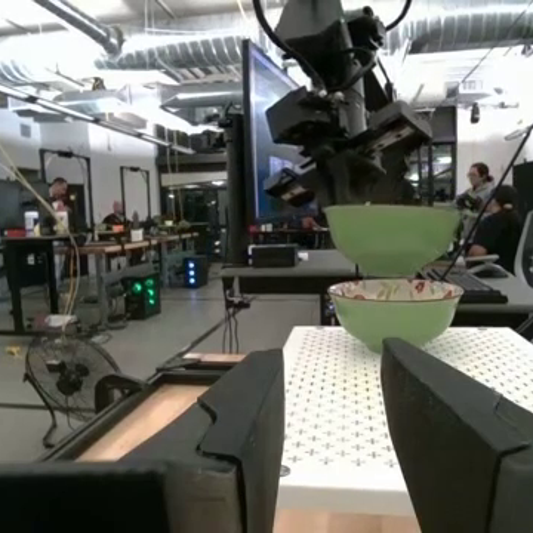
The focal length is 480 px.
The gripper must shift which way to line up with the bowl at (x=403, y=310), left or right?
Confirmed: right.

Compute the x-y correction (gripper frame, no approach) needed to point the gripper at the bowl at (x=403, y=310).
It's 8.5 centimetres to the right and 10.5 centimetres down.

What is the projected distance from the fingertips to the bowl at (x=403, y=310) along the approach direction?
About 25.6 centimetres.

